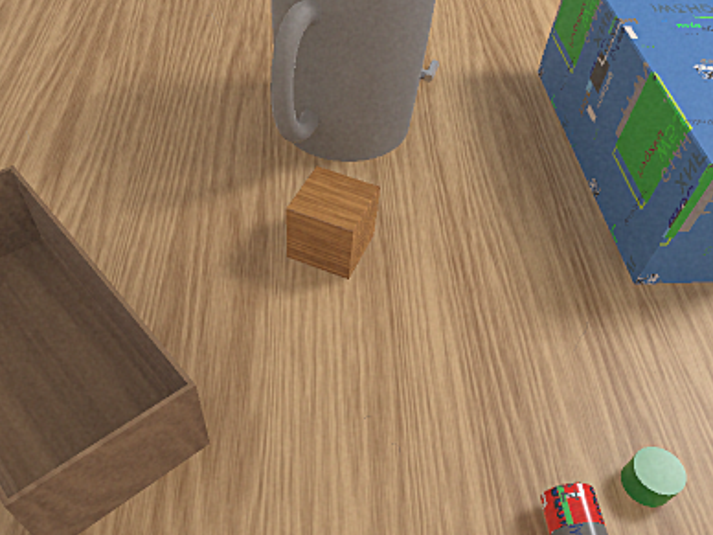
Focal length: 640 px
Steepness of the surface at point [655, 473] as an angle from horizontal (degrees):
0
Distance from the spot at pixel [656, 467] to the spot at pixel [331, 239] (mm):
152
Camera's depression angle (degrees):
48
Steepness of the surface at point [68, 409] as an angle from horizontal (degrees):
0
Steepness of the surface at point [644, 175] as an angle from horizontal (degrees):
90
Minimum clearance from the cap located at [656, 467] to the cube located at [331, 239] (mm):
135
